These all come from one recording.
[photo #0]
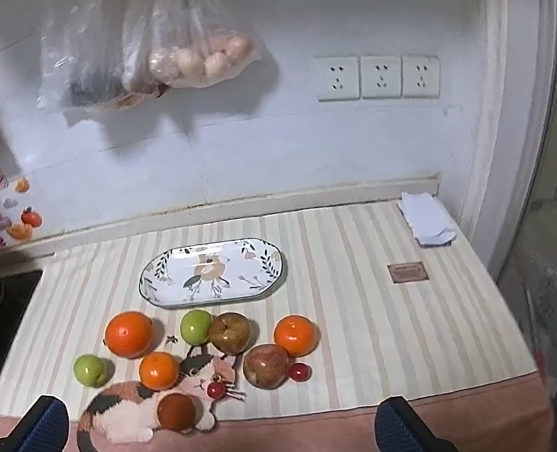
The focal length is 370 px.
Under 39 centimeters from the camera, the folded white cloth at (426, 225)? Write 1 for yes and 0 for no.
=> 0
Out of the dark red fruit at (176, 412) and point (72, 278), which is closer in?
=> the dark red fruit at (176, 412)
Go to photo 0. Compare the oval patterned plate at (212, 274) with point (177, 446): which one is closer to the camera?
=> point (177, 446)
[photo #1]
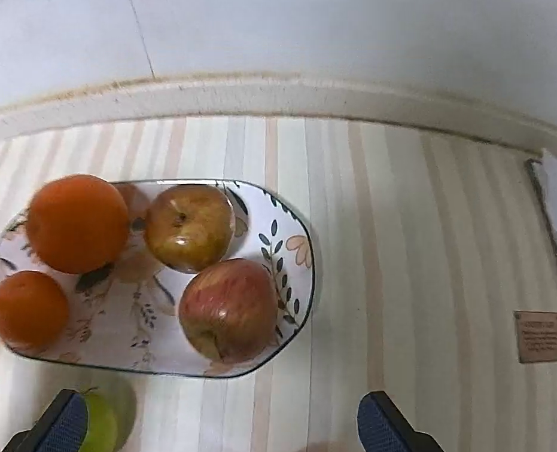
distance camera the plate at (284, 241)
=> 28.2 centimeters
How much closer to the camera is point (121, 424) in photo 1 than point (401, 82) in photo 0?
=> 45.4 centimeters
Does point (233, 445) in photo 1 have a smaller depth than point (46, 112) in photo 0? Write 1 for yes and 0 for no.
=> 1
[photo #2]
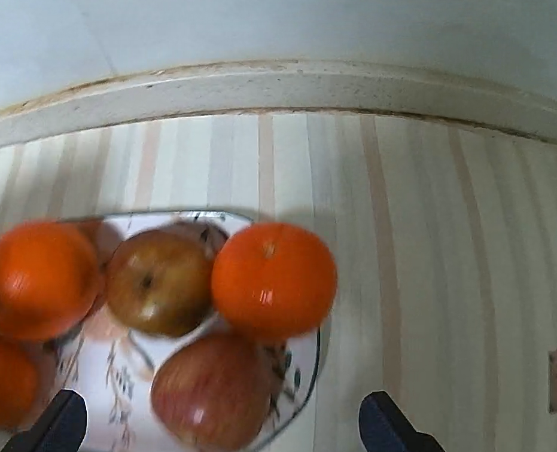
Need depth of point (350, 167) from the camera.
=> 27.8 centimeters
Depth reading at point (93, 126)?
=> 29.7 centimeters
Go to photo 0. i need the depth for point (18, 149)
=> 64.8 centimeters
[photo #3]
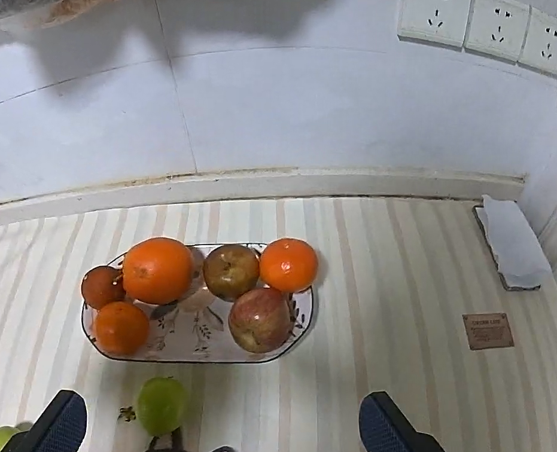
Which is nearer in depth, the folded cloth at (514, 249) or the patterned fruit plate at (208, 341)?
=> the patterned fruit plate
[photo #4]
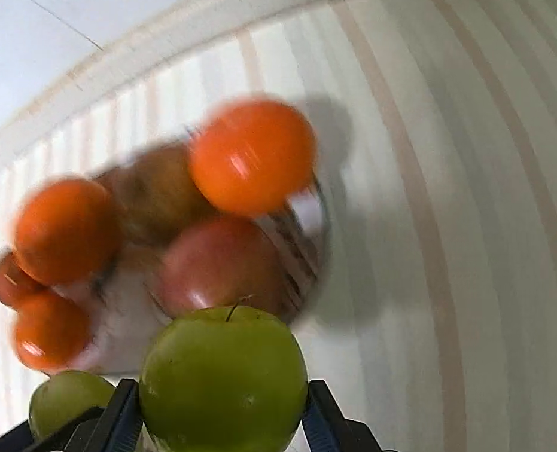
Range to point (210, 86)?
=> 27.2 centimeters
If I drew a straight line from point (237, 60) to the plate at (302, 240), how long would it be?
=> 16.2 centimeters
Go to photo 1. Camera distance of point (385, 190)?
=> 33.5 centimeters
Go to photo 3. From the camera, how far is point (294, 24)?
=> 36.6 centimeters
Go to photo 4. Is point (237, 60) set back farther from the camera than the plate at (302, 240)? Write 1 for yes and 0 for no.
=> 1
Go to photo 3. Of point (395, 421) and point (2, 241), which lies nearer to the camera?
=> point (395, 421)
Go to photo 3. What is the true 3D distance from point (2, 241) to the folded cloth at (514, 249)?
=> 81.5 centimeters
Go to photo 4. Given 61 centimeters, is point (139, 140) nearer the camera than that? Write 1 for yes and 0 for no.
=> 1
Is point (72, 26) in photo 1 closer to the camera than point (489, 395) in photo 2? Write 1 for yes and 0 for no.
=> 0
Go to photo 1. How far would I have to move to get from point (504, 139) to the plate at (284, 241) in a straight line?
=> 31.6 centimeters
